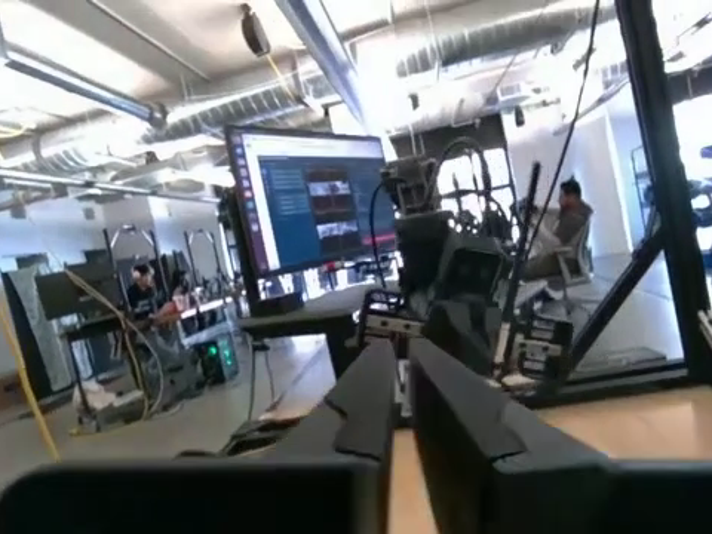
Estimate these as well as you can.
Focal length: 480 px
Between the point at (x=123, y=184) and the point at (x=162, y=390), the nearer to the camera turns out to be the point at (x=162, y=390).
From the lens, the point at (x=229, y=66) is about 454 cm away.
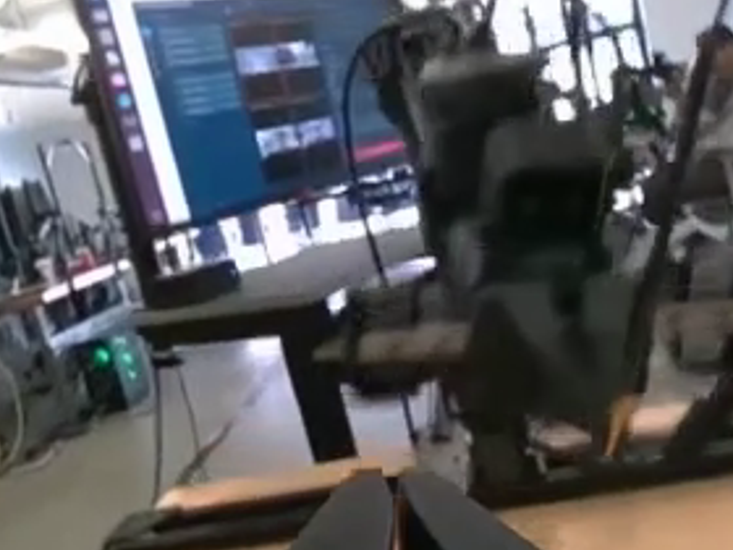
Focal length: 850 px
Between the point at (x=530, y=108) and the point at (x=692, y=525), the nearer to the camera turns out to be the point at (x=530, y=108).
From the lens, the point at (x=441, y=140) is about 42 cm away.
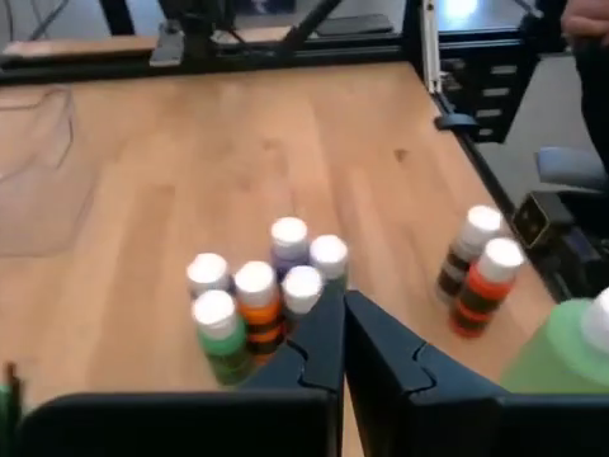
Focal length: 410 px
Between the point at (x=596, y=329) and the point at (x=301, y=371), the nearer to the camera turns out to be the point at (x=301, y=371).
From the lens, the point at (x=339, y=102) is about 63 cm away.
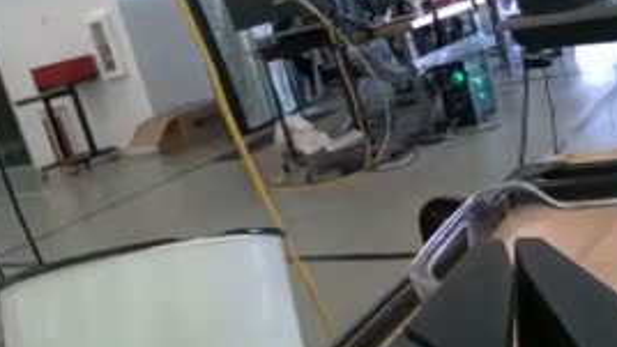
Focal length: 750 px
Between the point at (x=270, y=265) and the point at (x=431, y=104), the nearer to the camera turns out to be the point at (x=270, y=265).
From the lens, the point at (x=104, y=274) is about 25 cm away.
